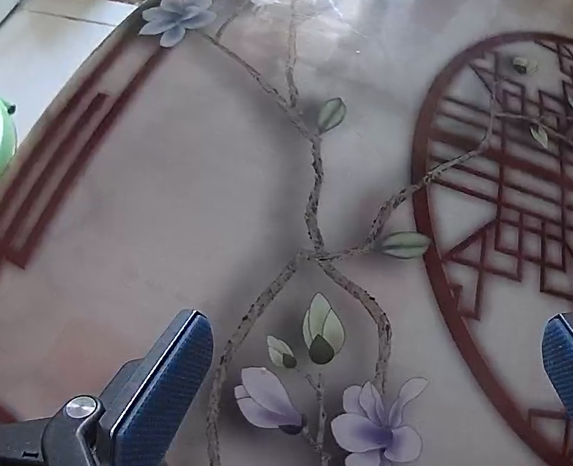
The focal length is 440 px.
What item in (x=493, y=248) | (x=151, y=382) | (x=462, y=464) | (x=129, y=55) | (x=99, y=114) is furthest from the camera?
(x=129, y=55)

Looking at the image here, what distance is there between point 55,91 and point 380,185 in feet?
4.293

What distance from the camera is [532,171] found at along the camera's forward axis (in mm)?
257

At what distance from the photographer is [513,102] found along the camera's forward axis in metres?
0.286

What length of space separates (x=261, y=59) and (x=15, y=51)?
1.486 meters

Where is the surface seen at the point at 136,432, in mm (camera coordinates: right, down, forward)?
(-31, 40, 78)

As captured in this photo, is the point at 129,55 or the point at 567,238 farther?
the point at 129,55

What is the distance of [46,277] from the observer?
20.7 cm

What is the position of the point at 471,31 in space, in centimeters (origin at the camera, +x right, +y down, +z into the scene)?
(15.3, -17.2, 32.0)

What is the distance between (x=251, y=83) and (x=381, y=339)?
0.577 ft

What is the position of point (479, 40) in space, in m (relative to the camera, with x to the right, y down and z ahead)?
(0.158, -0.161, 0.316)

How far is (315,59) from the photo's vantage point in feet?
0.937

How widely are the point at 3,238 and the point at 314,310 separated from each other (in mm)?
178

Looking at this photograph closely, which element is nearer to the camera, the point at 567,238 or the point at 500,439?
the point at 500,439

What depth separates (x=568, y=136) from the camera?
27.6cm

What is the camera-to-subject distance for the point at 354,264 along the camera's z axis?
0.730ft

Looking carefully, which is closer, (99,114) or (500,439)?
(500,439)

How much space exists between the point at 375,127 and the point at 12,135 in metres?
0.325

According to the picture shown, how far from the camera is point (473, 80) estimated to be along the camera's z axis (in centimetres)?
29.2

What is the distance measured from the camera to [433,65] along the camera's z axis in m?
0.295

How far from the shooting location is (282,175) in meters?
0.243

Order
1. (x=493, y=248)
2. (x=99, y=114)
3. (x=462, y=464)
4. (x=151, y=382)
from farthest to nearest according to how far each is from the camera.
(x=99, y=114), (x=493, y=248), (x=462, y=464), (x=151, y=382)

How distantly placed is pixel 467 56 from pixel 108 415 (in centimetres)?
33.6
